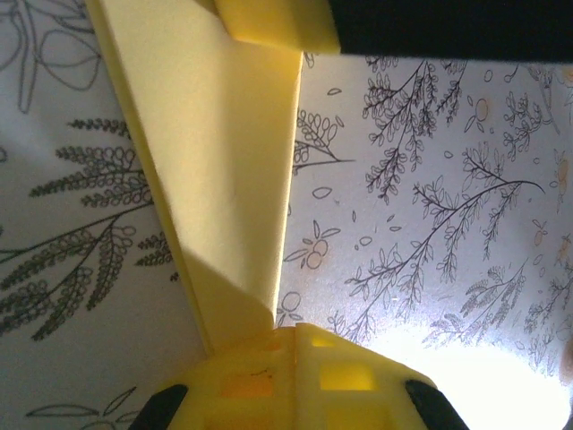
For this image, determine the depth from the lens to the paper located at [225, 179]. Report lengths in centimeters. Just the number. 7.9
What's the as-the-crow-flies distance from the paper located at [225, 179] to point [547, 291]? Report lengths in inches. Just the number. 8.3
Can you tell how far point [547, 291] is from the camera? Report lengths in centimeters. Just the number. 20.0
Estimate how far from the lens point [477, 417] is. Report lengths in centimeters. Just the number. 16.9
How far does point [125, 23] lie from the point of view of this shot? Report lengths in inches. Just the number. 2.5
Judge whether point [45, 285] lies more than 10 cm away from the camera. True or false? false
